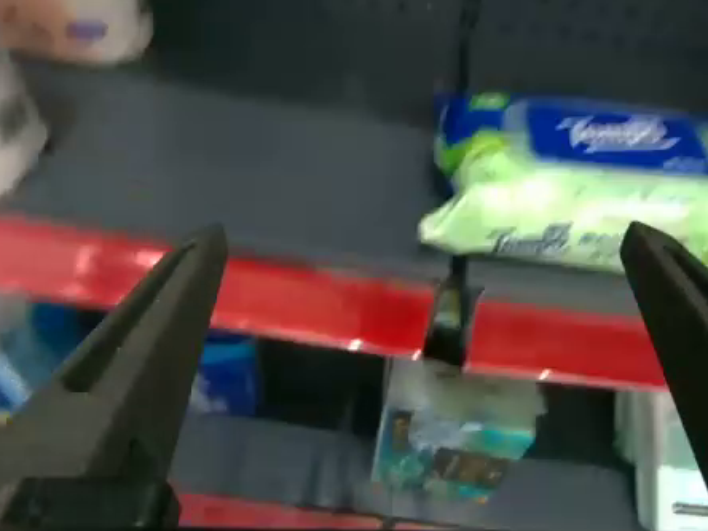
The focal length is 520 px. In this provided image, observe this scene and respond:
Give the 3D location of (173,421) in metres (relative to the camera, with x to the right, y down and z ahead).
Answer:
(-0.032, 0.028, 0.096)

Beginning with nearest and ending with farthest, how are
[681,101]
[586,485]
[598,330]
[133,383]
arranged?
[133,383]
[598,330]
[681,101]
[586,485]

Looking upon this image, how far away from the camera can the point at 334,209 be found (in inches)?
11.52

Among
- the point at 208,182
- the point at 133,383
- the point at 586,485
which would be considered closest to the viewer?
the point at 133,383

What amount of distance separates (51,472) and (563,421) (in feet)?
2.32

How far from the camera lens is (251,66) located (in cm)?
39.2

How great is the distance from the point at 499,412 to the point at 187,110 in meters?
0.34

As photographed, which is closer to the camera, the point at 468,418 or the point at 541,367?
the point at 541,367

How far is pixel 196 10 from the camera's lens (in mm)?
445

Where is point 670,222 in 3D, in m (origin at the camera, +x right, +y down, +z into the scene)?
(0.153, -0.021, 0.245)

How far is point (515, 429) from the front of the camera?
1.464ft

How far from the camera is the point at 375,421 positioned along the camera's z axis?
0.66m

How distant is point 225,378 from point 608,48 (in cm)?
50.4

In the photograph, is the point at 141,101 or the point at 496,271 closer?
the point at 496,271

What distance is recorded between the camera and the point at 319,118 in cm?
35.2

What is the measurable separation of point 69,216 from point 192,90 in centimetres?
13.3

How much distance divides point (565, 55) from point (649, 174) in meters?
0.24

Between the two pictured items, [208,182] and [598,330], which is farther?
[208,182]

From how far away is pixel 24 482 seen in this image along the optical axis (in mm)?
64

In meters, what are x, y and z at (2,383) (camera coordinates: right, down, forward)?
(-0.357, 0.120, 0.551)

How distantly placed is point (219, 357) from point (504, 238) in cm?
38.5

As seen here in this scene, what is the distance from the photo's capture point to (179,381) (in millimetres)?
99

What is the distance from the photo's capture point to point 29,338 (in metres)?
0.55
